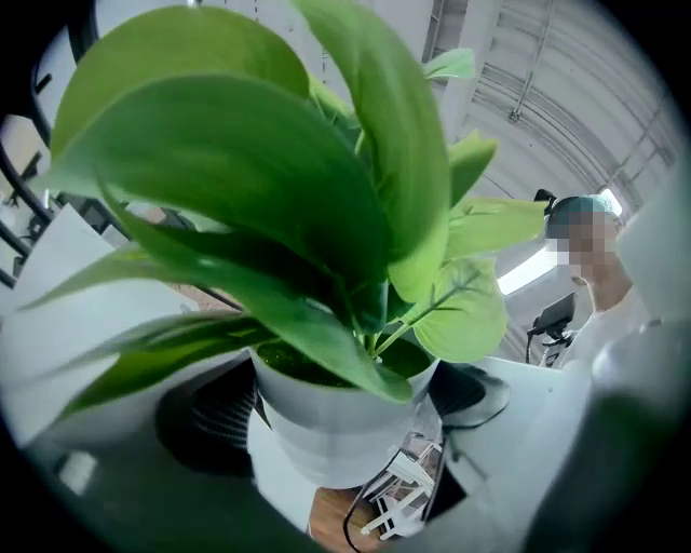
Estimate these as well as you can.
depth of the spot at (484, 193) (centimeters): 127.0
